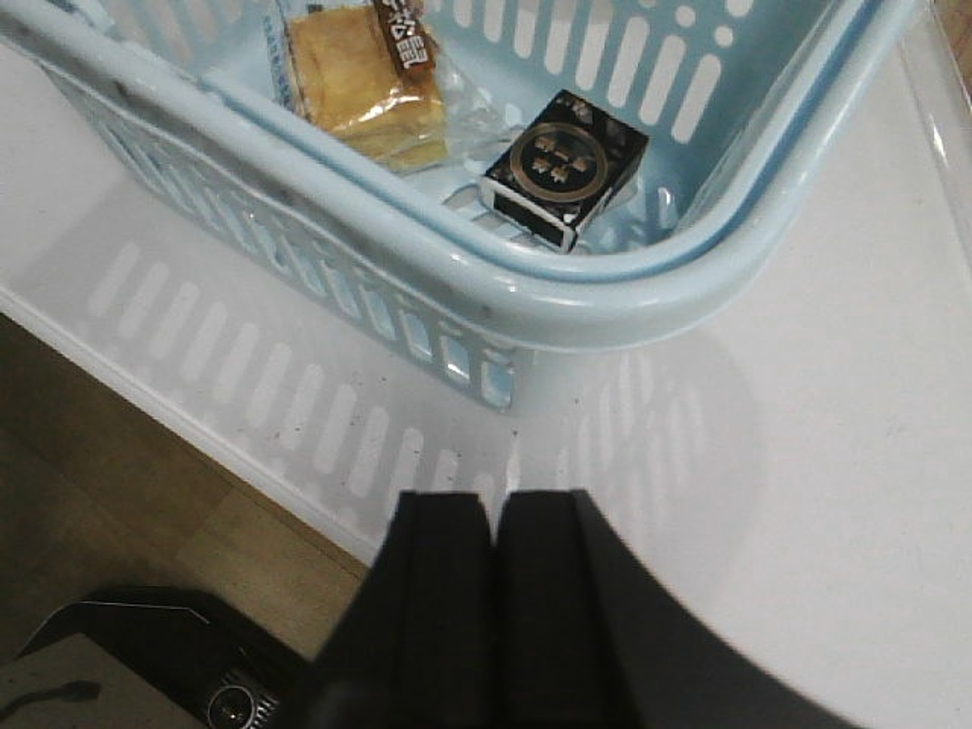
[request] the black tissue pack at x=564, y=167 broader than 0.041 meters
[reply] yes
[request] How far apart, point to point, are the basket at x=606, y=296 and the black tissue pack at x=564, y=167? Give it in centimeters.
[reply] I'd say 22.2 centimeters.
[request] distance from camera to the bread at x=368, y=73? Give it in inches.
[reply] That's 13.9 inches.
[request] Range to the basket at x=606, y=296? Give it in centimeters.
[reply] It's 16.3 centimeters away.
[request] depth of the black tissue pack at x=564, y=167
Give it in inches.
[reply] The camera is 14.6 inches from the black tissue pack at x=564, y=167.
